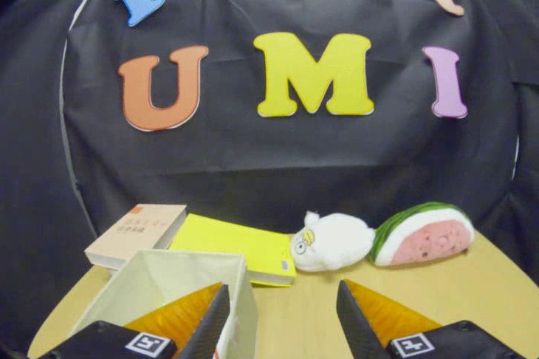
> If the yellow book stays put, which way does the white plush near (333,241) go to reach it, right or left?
left
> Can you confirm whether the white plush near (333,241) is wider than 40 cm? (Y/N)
N
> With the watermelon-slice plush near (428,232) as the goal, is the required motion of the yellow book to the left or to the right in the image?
right
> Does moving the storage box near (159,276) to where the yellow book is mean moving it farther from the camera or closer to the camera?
farther
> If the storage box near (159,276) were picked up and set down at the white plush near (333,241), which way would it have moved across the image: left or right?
right
